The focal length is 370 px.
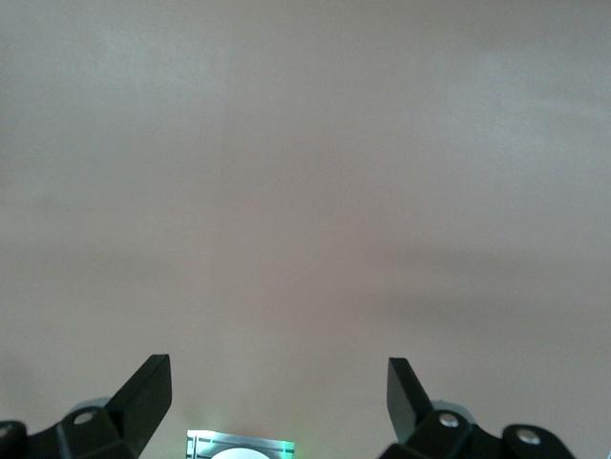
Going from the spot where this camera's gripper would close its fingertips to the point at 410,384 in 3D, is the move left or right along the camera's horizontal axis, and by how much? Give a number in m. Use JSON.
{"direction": "right", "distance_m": 0.045}

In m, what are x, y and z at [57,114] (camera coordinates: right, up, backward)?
(-0.367, 0.171, -0.537)

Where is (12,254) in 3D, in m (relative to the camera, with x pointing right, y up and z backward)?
(-0.472, -0.038, -0.585)

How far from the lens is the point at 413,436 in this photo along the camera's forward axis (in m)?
0.099

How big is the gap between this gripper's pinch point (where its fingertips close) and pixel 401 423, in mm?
57

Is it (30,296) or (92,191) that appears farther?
(30,296)

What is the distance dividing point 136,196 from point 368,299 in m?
0.399

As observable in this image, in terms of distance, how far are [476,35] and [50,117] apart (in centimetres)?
62.4

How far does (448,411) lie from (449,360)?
0.580 m

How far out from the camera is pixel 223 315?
0.608 m

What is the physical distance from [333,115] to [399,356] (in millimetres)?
408

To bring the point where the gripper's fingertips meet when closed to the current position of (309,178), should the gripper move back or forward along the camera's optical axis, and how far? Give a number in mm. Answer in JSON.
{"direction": "forward", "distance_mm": 393}

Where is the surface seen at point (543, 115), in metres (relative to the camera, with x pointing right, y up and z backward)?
(0.345, 0.169, -0.535)

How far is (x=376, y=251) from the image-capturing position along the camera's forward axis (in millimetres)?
583

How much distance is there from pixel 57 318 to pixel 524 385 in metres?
0.804

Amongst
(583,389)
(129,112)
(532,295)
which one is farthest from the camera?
(583,389)

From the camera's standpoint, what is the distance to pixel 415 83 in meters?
0.526

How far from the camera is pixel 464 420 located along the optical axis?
105 mm

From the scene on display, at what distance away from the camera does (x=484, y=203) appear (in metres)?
0.565

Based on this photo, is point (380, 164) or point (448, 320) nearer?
point (380, 164)

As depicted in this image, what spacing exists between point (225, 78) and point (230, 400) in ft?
1.734

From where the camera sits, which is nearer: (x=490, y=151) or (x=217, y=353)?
(x=490, y=151)

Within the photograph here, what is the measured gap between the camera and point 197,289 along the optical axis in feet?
1.962

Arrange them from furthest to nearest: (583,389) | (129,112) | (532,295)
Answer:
(583,389) > (532,295) > (129,112)

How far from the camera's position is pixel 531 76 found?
0.523 meters

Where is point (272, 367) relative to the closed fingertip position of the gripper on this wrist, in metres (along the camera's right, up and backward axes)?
(-0.050, -0.174, -0.467)

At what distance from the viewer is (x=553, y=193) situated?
1.841ft
